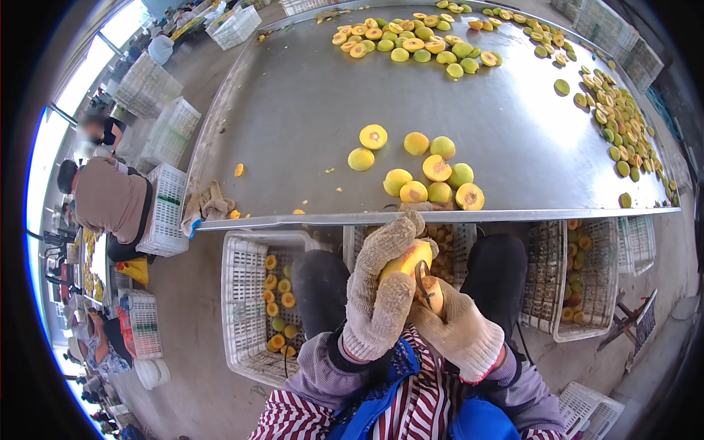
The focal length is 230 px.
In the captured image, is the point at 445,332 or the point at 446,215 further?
the point at 446,215

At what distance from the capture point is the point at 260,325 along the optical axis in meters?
0.81

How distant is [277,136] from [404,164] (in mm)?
374

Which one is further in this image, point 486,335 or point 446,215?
point 446,215

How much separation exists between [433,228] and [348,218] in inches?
18.55

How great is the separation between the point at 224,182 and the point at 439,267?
31.67 inches

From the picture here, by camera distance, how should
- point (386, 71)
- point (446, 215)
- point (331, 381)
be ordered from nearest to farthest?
point (331, 381), point (446, 215), point (386, 71)

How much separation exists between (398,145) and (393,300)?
1.403ft

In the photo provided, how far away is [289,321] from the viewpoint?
0.83 metres

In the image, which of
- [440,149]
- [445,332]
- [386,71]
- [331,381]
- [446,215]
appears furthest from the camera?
[386,71]

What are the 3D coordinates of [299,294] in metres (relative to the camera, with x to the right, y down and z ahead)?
(-0.140, 0.145, 0.417)

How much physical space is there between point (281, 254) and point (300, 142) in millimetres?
528

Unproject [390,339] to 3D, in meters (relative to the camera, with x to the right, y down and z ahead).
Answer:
(0.018, 0.108, 0.187)

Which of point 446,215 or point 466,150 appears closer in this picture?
point 446,215

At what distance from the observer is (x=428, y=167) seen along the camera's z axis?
46.0 centimetres

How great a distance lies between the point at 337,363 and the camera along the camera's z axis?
0.23 meters

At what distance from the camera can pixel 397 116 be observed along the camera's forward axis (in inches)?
21.04

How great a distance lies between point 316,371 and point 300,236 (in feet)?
1.48

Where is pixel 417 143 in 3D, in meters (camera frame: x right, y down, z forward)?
(0.108, -0.177, 0.484)

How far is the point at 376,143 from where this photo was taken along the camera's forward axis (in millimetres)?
490

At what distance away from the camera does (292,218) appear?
1.479 feet

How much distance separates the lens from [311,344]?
27.1cm

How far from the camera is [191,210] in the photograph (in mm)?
540
